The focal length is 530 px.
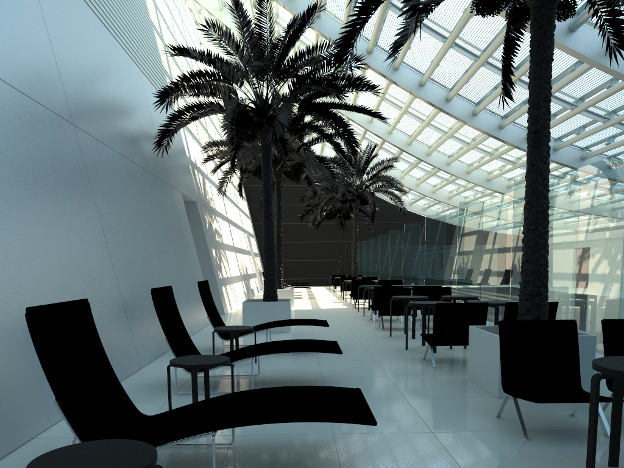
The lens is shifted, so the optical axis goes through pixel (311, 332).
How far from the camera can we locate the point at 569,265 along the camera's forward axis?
24.3 ft

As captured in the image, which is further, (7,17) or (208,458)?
(7,17)

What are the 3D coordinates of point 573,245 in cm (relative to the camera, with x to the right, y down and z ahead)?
(358, -120, 729)

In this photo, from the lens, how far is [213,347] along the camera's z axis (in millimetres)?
7563

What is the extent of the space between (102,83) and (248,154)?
700 cm

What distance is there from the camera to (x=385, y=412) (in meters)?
5.01

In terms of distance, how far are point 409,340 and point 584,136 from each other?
9974 mm

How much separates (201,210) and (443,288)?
7.57m

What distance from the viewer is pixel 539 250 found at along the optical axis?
5.78m

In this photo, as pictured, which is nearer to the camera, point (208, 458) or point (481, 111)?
point (208, 458)

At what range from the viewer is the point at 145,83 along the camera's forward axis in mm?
11897

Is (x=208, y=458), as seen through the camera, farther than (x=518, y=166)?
No

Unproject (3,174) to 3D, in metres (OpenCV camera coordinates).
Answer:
(-2.80, -1.43, 4.81)

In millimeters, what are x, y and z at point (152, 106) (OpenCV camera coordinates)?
(-3616, -5140, 12054)

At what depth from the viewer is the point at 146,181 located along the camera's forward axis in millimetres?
9924

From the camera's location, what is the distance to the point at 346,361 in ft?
25.2

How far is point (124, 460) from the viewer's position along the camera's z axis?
239 cm

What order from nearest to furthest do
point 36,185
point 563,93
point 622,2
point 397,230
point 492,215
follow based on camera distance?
point 36,185 → point 622,2 → point 492,215 → point 563,93 → point 397,230

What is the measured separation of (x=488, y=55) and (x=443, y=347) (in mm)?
8573

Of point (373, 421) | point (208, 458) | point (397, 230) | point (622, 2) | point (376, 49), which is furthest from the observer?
point (397, 230)

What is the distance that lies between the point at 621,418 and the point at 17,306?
4.77 metres

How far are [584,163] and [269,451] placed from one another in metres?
17.2

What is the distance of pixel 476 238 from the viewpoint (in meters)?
10.9
